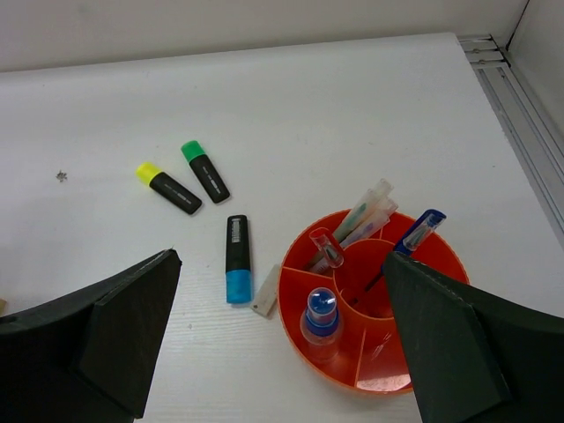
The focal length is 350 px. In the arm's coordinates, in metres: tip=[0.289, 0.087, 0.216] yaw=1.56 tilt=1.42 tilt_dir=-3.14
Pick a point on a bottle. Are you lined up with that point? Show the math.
Bottle: pixel (320, 323)
Going straight down, the gripper lands at: (297, 334)
Error right in the image ≈ 0.018 m
Error up in the image ≈ -0.002 m
Image right, in the arm's axes = (cos(yaw), sin(yaw)) = (cos(1.56), sin(1.56)) = (0.011, 1.000)
Image up, in the arm's axes = (-sin(yaw), cos(yaw)) = (-1.000, 0.011)
Move = error right · image right + error up · image up = 0.018 · (0.011, 1.000) + (-0.002) · (-1.000, 0.011) = (0.002, 0.018) m
New position = tip + move = (0.289, 0.087) + (0.002, 0.018) = (0.291, 0.105) m
Distance to move = √(0.002² + 0.018²) = 0.018 m
Lined up (within 0.02 m)? 0.018 < 0.02, so yes
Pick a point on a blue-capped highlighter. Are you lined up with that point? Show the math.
Blue-capped highlighter: pixel (238, 253)
Going straight down, the gripper lands at: (297, 334)
Error right in the image ≈ -0.066 m
Error up in the image ≈ 0.102 m
Image right, in the arm's axes = (cos(yaw), sin(yaw)) = (cos(1.56), sin(1.56)) = (0.011, 1.000)
Image up, in the arm's axes = (-sin(yaw), cos(yaw)) = (-1.000, 0.011)
Move = error right · image right + error up · image up = -0.066 · (0.011, 1.000) + 0.102 · (-1.000, 0.011) = (-0.103, -0.065) m
New position = tip + move = (0.289, 0.087) + (-0.103, -0.065) = (0.186, 0.022) m
Distance to move = √((-0.103)² + (-0.065)²) = 0.122 m
Lined up (within 0.02 m)? 0.122 ≥ 0.02, so no
